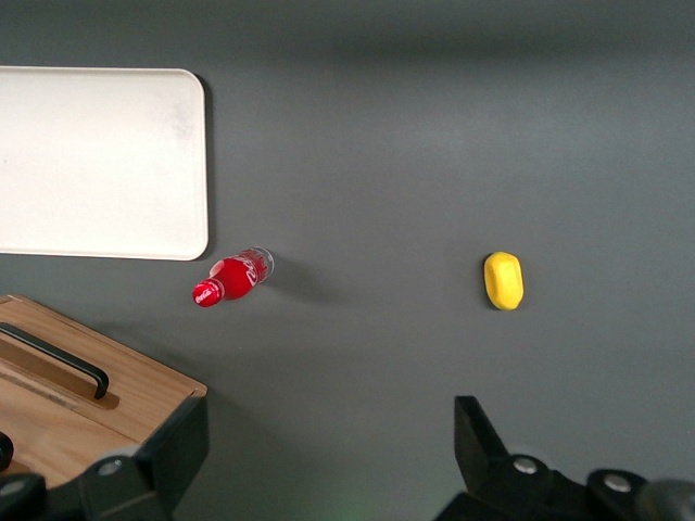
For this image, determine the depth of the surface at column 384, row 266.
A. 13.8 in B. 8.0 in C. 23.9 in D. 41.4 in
C. 23.9 in
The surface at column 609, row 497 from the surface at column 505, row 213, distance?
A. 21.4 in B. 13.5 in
A. 21.4 in
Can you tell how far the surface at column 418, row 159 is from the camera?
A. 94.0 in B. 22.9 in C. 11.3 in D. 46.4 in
B. 22.9 in
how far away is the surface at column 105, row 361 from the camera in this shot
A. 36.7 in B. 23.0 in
B. 23.0 in
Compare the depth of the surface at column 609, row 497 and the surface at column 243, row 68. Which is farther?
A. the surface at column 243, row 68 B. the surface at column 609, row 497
A. the surface at column 243, row 68
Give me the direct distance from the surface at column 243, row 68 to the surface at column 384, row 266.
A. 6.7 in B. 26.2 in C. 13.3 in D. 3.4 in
C. 13.3 in
